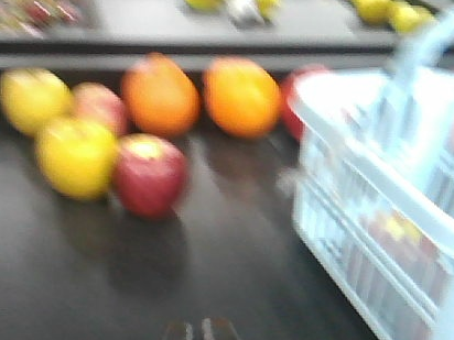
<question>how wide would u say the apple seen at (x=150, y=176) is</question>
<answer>approximately 7.3 centimetres</answer>
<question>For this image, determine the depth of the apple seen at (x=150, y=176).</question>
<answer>approximately 53.6 centimetres</answer>
